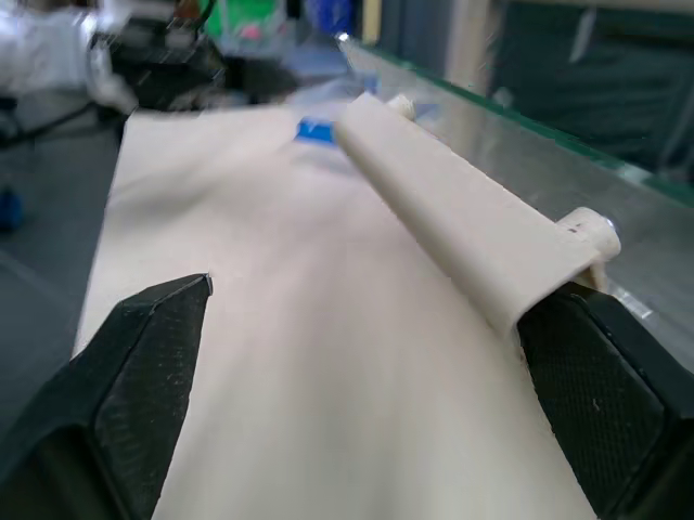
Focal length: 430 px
camera-nearest of the spot at pixel <112, 269> and the spot at pixel <452, 490>	the spot at pixel <452, 490>
camera-nearest of the spot at pixel <293, 365> and the spot at pixel <389, 179>	the spot at pixel <389, 179>
camera-nearest of the spot at pixel <214, 216> and the spot at pixel <259, 400>	the spot at pixel <259, 400>
range to the spot at pixel <321, 441>	20 centimeters
distance between the spot at pixel <452, 490> and the spot at pixel <259, 400>	10 centimeters
